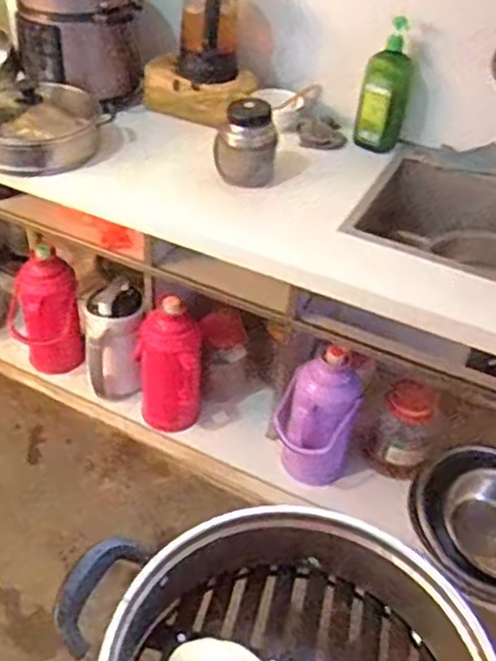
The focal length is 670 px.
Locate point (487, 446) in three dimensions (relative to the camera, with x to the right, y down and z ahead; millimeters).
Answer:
(528, 254, 1519)

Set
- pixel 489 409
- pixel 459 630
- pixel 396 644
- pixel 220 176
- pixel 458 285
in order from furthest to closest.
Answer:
pixel 489 409 → pixel 220 176 → pixel 458 285 → pixel 396 644 → pixel 459 630

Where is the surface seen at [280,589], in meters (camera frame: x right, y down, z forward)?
(0.029, 0.239, 0.631)

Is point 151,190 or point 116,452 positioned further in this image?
point 116,452

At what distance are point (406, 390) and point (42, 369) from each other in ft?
3.147

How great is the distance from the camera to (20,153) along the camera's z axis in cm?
127.8

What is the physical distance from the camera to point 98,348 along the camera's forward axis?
1.603 m

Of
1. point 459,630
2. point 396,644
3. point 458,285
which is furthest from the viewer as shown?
point 458,285

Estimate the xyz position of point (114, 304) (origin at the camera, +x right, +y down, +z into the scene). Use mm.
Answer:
(-322, -64, 1600)

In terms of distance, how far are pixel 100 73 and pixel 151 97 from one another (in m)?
0.124

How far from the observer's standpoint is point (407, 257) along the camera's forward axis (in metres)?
1.228

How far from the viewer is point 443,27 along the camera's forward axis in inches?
49.97

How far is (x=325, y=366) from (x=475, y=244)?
0.427m

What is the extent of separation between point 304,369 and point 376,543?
2.844 feet

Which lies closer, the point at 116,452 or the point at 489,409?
the point at 489,409

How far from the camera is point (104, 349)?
1629 millimetres

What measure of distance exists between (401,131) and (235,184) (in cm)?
39.7

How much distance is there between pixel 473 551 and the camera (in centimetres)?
151.2

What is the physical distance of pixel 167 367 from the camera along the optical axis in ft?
5.113

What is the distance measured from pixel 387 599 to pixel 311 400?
2.827ft

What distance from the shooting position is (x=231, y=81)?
4.655 feet

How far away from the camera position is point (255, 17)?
1.387 m

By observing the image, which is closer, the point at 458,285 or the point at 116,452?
the point at 458,285
